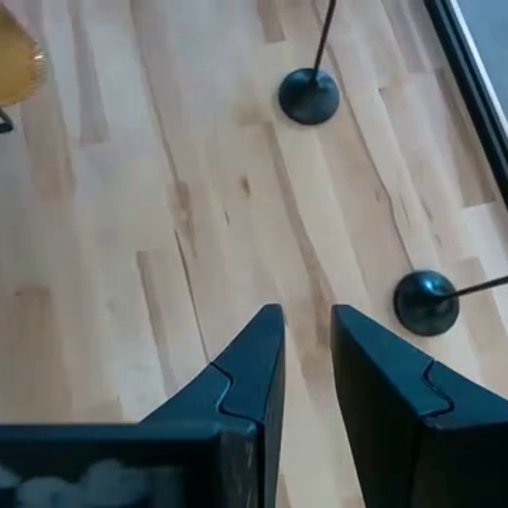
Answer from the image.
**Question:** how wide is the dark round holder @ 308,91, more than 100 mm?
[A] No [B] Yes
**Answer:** A

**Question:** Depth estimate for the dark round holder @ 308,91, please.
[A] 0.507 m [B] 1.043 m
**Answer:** A

